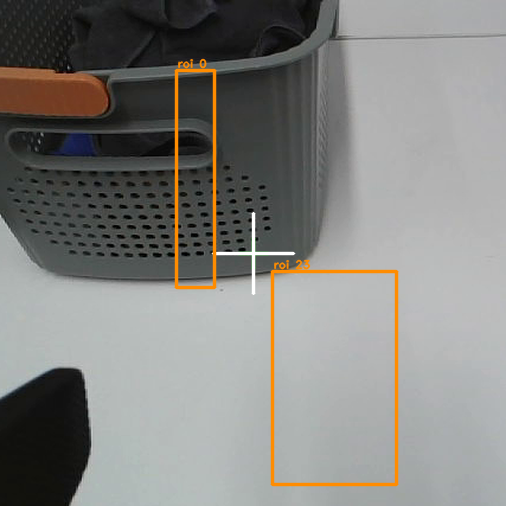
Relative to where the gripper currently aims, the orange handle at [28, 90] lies 15 cm left and 5 cm up.
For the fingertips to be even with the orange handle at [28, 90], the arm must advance 22 cm.
